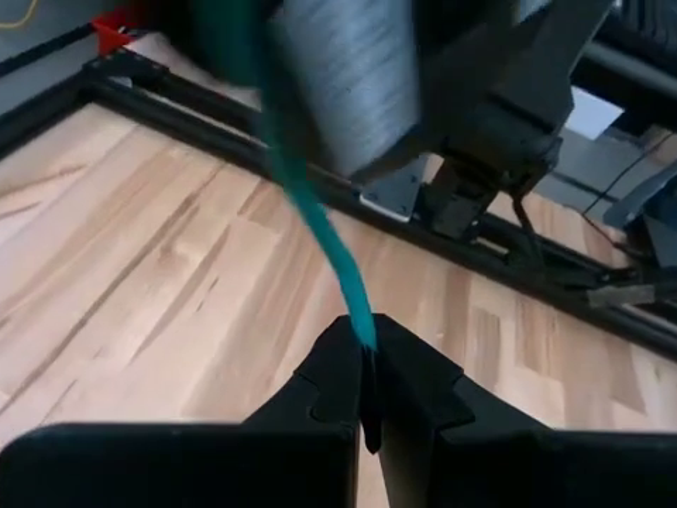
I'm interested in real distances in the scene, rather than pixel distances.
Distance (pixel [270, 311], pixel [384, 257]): 12.7 cm
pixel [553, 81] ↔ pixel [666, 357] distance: 28.8 cm
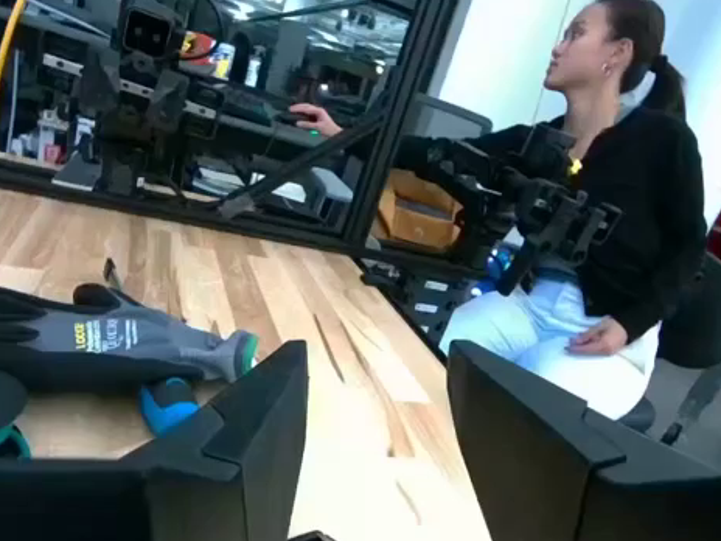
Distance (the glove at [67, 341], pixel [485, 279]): 75.7 cm
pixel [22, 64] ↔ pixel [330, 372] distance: 91.6 cm
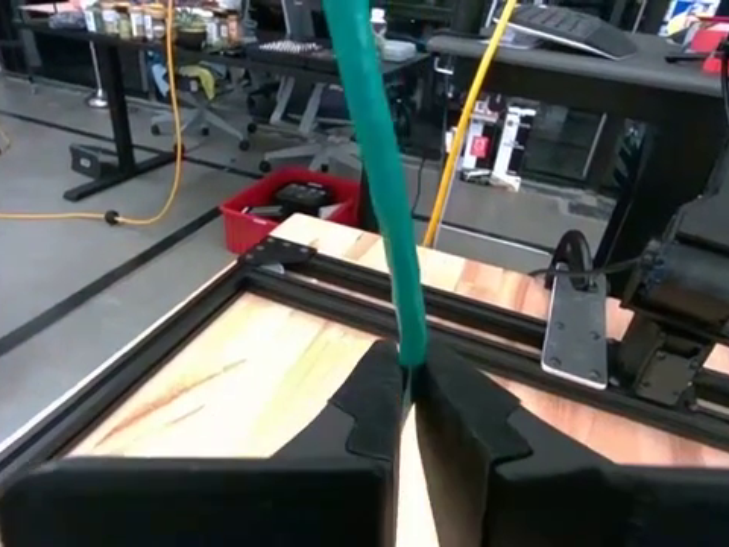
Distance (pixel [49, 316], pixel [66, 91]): 305.3 cm
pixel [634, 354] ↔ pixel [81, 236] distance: 221.9 cm
